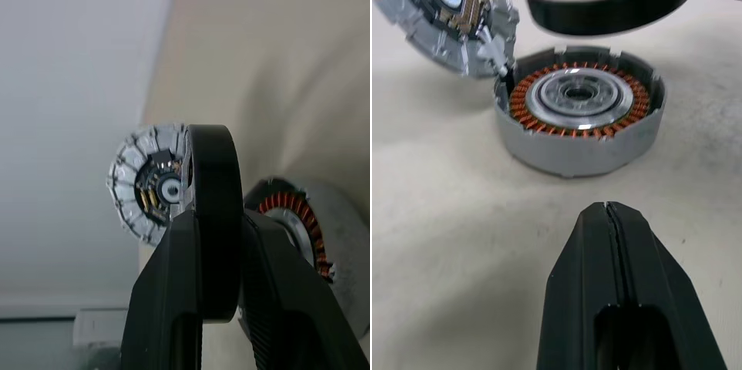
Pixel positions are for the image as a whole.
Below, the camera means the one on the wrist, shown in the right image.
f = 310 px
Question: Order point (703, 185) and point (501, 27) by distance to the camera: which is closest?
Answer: point (703, 185)

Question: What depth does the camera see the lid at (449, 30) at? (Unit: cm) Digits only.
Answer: 15.4

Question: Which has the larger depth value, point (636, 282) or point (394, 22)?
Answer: point (394, 22)

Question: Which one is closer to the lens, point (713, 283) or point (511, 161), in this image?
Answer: point (713, 283)

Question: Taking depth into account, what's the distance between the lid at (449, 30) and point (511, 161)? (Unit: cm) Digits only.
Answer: 7.2

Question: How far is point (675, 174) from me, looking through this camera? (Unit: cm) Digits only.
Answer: 15.2

